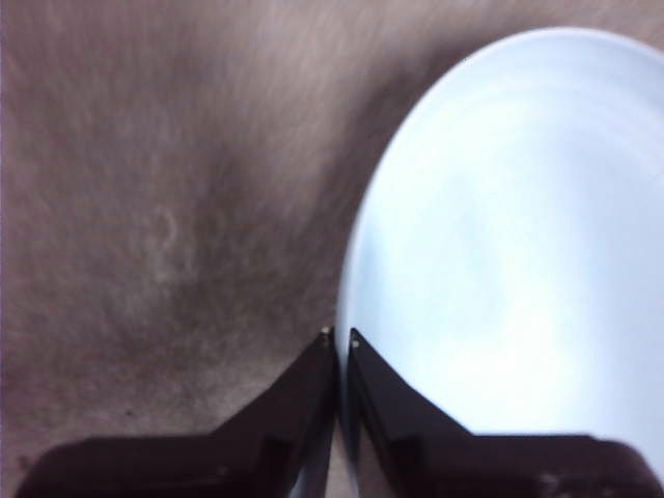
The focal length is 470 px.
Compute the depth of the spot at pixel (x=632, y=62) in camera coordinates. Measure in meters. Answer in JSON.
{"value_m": 0.171}

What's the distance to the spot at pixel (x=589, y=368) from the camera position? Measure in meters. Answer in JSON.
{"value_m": 0.179}

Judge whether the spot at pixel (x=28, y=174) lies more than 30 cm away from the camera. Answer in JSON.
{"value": false}

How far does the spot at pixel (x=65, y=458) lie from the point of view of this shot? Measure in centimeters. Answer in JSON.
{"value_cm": 5.4}

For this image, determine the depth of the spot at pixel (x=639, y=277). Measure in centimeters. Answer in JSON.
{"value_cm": 18.9}

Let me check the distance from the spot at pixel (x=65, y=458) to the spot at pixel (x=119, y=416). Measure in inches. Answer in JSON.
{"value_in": 3.8}

